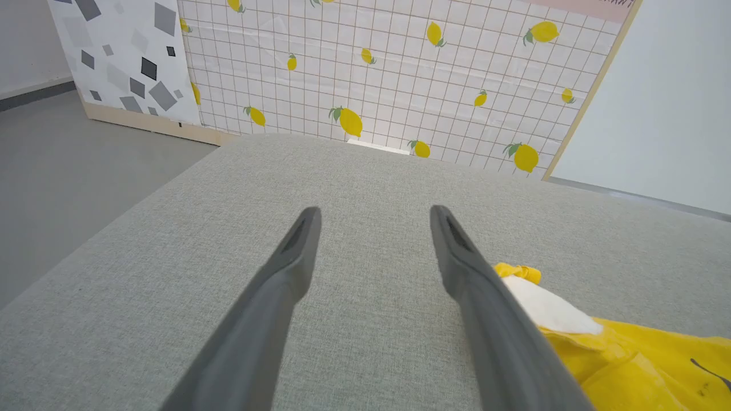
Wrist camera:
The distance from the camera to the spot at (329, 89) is 88.7 cm.
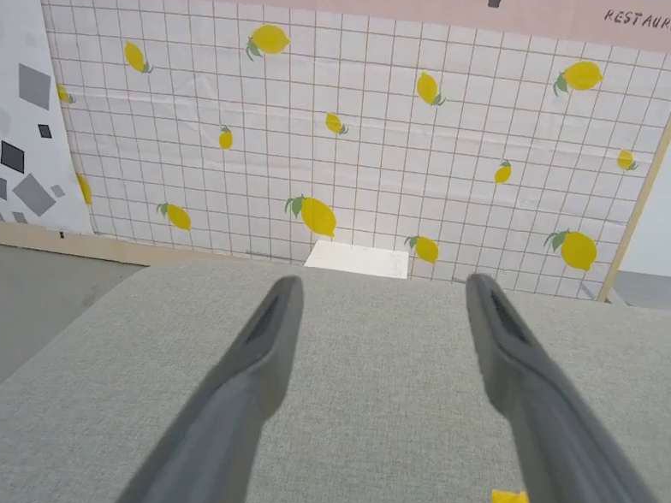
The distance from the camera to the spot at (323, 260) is 91.1 cm.
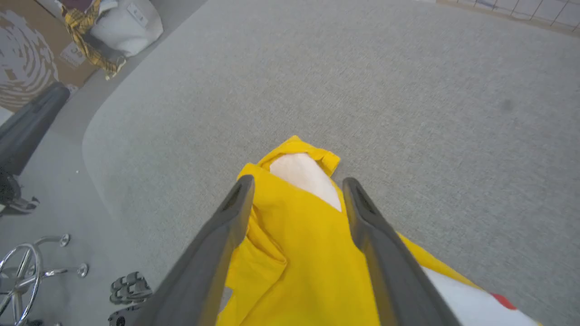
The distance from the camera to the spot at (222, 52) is 33.7 cm.
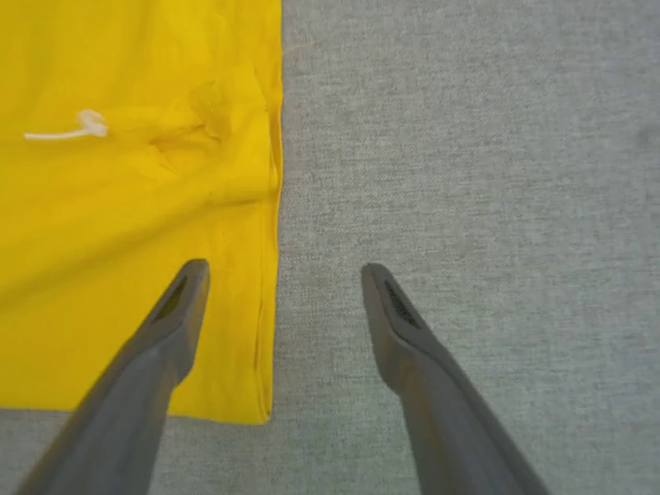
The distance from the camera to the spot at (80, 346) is 11.7 cm.
